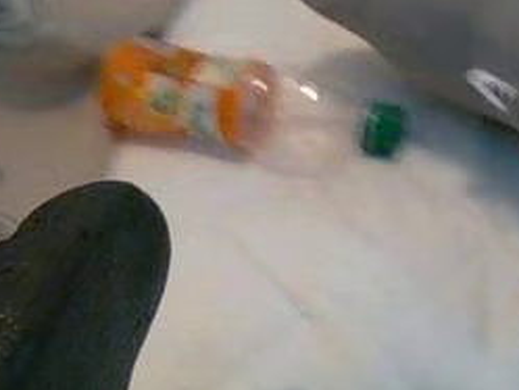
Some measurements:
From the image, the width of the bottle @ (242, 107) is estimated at 5.6 centimeters.
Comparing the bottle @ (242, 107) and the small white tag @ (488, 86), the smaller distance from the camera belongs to the small white tag.
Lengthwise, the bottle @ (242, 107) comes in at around 17.6 centimeters.
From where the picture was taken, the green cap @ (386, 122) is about 47.4 centimeters away.
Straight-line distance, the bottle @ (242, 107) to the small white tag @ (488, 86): 14.8 centimeters.
